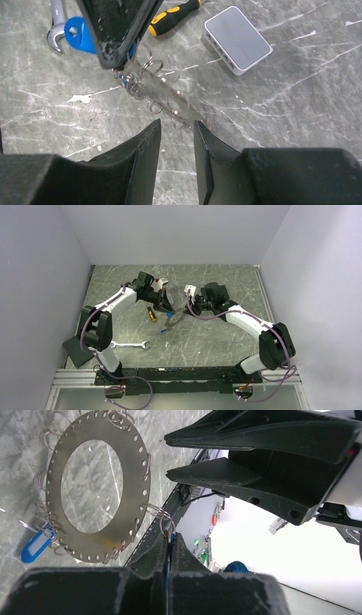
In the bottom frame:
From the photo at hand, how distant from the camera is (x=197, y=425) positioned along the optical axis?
0.503 ft

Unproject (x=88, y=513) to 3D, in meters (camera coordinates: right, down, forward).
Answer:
(-0.134, 0.000, 0.267)

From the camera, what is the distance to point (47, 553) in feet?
0.75

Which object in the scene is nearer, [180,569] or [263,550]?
[180,569]

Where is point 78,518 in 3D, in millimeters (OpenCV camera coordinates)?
(-142, 8, 254)

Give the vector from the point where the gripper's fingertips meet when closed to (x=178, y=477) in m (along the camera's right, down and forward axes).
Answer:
(0.005, -0.049, 0.013)

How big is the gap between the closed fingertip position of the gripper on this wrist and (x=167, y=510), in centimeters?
33.3

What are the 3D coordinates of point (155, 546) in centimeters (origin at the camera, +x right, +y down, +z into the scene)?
(-1.5, 1.9, 10.9)

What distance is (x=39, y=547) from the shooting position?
21.6 cm

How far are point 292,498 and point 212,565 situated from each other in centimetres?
108.0

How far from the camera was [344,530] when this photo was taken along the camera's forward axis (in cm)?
64.4

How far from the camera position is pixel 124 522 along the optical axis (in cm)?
14.4

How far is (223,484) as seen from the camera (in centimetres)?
15.8

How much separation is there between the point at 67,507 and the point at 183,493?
1.089 ft

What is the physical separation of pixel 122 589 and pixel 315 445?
141 millimetres

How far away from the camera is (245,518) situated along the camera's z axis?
1594 millimetres

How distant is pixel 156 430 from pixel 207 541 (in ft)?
2.34

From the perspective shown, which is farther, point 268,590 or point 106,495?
point 106,495

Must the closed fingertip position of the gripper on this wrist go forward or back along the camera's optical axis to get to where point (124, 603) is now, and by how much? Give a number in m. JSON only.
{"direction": "back", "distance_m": 0.115}

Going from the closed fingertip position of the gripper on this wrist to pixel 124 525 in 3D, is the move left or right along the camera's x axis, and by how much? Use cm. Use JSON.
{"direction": "left", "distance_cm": 3.8}

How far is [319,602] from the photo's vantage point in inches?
89.57

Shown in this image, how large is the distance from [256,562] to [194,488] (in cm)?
191.7

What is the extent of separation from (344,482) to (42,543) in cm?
30.3

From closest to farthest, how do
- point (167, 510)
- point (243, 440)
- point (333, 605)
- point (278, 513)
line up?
point (243, 440) < point (278, 513) < point (167, 510) < point (333, 605)

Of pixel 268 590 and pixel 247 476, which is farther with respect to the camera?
pixel 247 476

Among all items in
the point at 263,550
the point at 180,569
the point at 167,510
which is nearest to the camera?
the point at 180,569

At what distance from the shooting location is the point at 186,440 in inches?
5.53
